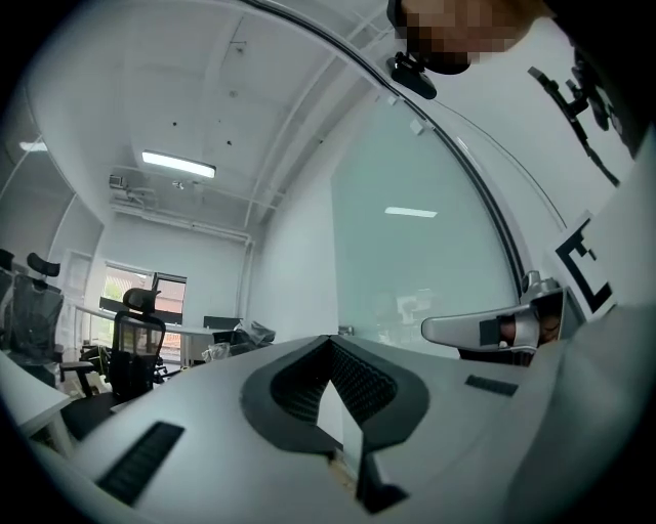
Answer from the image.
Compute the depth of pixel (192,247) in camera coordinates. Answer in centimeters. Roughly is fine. 281 cm
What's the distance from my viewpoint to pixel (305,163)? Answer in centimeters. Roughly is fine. 243 cm
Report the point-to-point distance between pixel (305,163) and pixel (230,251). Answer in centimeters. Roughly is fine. 260 cm
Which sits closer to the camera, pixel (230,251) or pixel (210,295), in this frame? pixel (210,295)
